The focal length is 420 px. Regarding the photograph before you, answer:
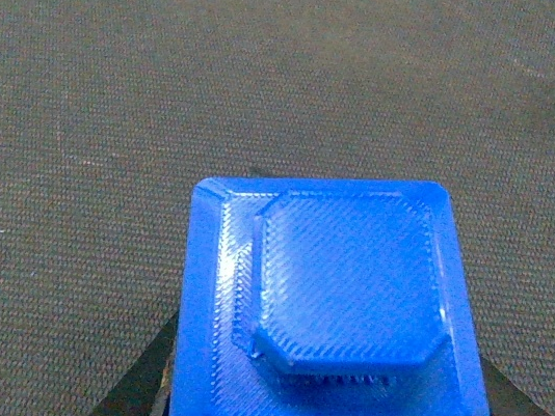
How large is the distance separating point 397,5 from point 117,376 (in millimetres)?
195

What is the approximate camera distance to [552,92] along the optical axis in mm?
179

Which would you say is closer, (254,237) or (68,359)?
(254,237)

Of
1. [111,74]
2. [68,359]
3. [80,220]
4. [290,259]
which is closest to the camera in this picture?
[290,259]

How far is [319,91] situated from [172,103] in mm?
59

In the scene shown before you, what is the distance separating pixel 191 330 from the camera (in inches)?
2.46

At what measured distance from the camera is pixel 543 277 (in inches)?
5.41

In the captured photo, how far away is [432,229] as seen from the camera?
6.6 centimetres

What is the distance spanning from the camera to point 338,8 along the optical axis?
0.197 m

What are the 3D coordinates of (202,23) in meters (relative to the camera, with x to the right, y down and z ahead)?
(-0.034, -0.082, 0.188)

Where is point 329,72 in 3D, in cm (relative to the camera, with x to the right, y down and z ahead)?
(2.2, -5.7, 17.6)

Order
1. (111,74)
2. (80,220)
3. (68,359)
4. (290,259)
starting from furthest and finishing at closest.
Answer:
(111,74) > (80,220) > (68,359) > (290,259)

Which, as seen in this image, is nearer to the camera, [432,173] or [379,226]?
[379,226]

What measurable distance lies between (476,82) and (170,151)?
12.9 centimetres

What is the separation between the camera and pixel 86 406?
0.116 m

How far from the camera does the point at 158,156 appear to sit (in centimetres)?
15.2

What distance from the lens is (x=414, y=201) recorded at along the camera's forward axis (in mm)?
69

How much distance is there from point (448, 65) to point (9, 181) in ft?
0.586

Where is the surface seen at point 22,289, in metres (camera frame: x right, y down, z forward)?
(-0.079, 0.025, 0.127)

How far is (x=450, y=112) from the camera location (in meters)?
0.169

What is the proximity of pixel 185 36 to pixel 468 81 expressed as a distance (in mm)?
122

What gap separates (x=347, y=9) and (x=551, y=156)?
0.355 ft

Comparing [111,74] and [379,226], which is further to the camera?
[111,74]
